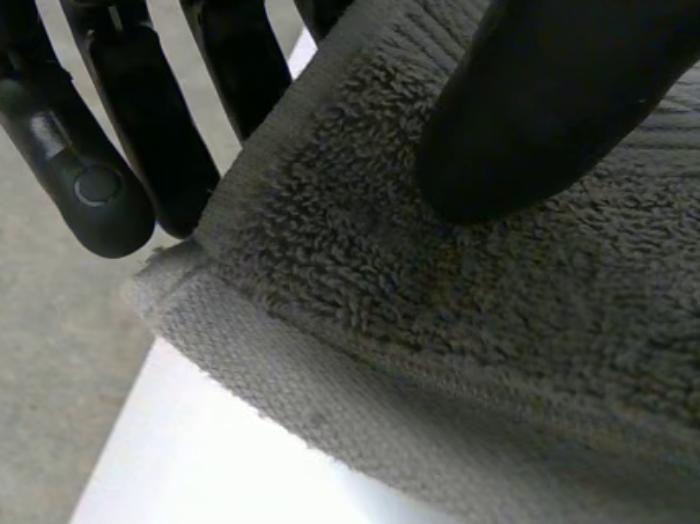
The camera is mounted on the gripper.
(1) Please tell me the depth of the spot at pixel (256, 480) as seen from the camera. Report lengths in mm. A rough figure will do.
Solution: In camera coordinates, the spot at pixel (256, 480) has a depth of 302 millimetres.
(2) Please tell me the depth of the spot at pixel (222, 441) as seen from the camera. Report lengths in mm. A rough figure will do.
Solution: In camera coordinates, the spot at pixel (222, 441) has a depth of 349 millimetres.
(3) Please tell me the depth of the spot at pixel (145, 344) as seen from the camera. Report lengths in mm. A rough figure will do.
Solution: In camera coordinates, the spot at pixel (145, 344) has a depth of 542 millimetres.
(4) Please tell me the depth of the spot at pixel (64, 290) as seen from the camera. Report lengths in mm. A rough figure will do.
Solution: In camera coordinates, the spot at pixel (64, 290) has a depth of 506 millimetres.
